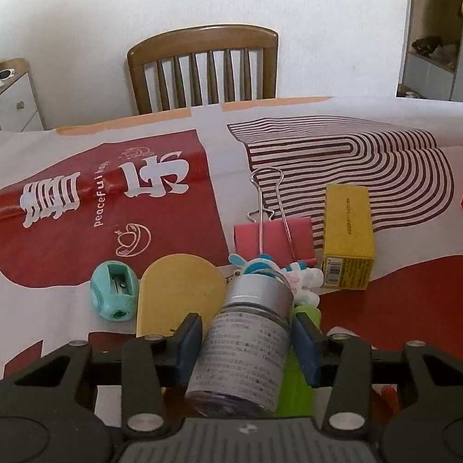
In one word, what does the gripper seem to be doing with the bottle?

Grasping

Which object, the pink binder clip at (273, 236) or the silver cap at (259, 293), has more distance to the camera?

the pink binder clip

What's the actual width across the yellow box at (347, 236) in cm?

~3.1cm

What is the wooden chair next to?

The table

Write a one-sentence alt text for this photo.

A black gripper holds a labelled bottle over a table with a red and white cloth and several small objects.

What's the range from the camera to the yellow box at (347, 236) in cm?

~20.0cm

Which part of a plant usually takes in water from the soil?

The roots

